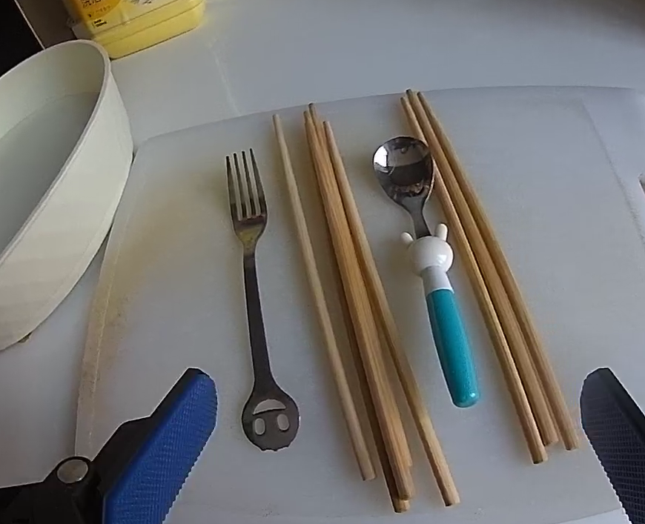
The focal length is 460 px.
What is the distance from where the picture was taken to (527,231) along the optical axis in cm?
22.9

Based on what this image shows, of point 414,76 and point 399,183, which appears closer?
point 399,183

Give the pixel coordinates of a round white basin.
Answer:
[4,213]

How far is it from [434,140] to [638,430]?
22.6cm

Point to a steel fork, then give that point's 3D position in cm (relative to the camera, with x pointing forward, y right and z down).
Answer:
[250,287], at (24.7, -3.9, 1.4)

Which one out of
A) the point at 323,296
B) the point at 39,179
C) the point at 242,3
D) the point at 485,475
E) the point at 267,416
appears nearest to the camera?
the point at 485,475

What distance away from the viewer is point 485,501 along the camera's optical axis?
0.559 ft

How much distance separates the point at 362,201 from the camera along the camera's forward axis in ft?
0.85

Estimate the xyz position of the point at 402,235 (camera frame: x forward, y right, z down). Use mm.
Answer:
(237, 42, -14)

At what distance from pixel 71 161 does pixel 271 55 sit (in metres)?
0.21

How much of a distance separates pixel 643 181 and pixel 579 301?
10.2 cm

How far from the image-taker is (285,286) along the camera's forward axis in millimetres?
245

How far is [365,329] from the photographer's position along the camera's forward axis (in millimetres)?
212

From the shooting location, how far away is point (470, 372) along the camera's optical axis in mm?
177

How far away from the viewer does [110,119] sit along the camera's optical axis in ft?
0.94

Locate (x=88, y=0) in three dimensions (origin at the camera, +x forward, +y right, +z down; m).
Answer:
(0.373, -0.256, -0.265)

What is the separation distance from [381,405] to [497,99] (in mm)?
219

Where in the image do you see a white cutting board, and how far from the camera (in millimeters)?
[568,213], 229 millimeters

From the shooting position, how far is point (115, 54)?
44.1 centimetres

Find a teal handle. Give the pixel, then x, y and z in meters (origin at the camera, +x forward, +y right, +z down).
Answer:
(451, 346), at (0.185, 0.054, 0.036)

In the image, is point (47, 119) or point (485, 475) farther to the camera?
point (47, 119)
